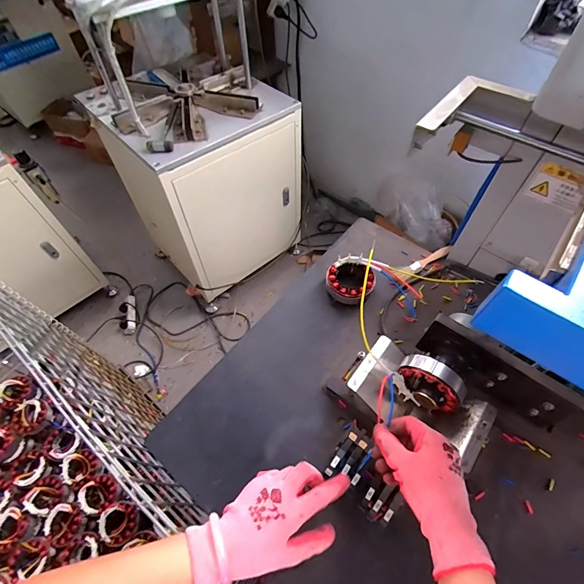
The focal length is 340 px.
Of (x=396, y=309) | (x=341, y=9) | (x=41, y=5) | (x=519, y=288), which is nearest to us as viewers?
(x=519, y=288)

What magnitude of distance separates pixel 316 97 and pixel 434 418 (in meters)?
1.695

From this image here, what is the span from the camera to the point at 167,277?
5.869 feet

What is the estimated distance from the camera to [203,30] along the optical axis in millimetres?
1296

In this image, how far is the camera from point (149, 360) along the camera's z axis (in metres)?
1.444

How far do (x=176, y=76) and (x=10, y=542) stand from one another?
4.572 feet

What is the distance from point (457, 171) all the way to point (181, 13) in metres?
1.153

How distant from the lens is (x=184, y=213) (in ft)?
3.601

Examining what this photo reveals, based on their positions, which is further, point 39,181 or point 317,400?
point 39,181

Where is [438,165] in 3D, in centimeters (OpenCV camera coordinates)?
(52.4, -45.2, 120.2)

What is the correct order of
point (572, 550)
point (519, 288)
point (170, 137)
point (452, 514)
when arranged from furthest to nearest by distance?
point (170, 137) → point (572, 550) → point (452, 514) → point (519, 288)

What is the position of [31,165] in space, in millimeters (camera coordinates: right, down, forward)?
(-883, -430, 1139)

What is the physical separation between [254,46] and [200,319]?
114.3 centimetres

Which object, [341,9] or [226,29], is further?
[341,9]

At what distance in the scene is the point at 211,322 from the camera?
4.901ft

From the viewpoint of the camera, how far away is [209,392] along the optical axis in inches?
20.93

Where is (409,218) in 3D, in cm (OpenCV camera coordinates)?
(46.8, -29.2, 133.2)

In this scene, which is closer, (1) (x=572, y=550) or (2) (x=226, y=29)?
(1) (x=572, y=550)

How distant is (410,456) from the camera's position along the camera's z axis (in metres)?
0.348

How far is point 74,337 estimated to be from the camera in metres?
1.077

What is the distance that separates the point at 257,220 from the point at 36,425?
3.154 feet

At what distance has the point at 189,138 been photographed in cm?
98.0

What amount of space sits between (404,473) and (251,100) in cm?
109.1
